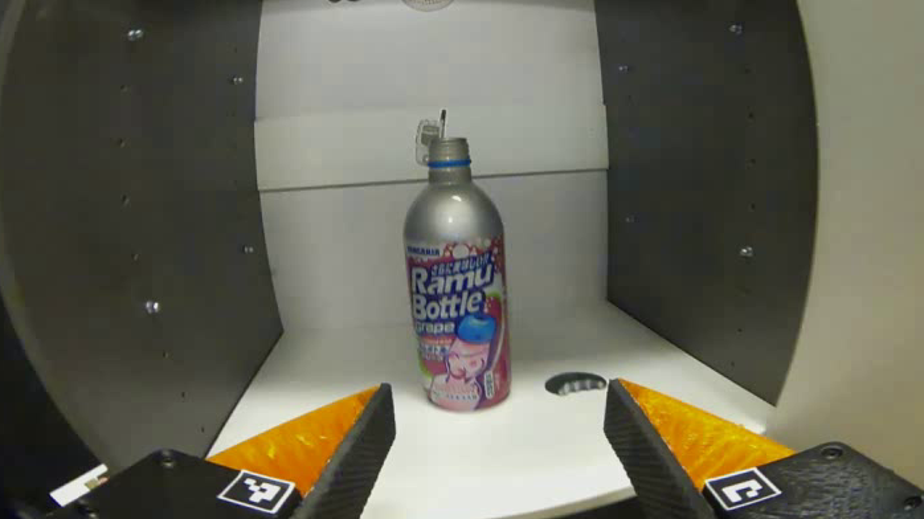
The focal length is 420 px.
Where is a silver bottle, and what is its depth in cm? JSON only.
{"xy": [457, 294], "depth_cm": 22.6}
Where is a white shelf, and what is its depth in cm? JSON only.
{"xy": [486, 473], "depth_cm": 17.6}
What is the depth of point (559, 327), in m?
0.368
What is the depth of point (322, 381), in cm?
26.9
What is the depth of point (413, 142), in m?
0.363
